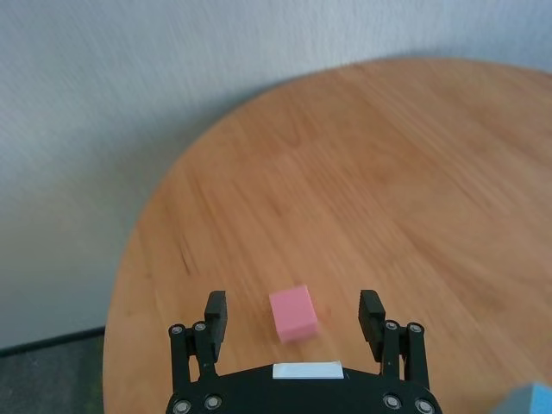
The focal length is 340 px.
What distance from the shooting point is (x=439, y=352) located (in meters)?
0.250

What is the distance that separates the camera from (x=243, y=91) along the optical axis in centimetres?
46.6

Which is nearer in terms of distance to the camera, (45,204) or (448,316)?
(448,316)

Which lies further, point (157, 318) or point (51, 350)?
point (51, 350)

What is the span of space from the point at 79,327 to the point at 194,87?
899 mm

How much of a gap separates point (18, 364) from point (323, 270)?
1177mm

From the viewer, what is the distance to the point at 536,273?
273 millimetres

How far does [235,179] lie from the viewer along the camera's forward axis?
37.1cm

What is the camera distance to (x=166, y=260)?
1.066ft

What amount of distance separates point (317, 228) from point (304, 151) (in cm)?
10.2

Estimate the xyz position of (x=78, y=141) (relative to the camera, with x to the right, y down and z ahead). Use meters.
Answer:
(-0.277, -0.098, 0.481)

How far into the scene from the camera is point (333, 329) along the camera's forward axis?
0.270m

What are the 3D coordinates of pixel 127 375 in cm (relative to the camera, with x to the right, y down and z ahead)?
(-11.6, 13.2, 26.9)

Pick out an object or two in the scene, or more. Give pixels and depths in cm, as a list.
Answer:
- pink cube (293, 314): 24.9 cm

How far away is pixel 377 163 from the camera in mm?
358

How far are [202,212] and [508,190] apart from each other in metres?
0.300

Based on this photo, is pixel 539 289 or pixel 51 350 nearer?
pixel 539 289

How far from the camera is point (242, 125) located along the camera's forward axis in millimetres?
418
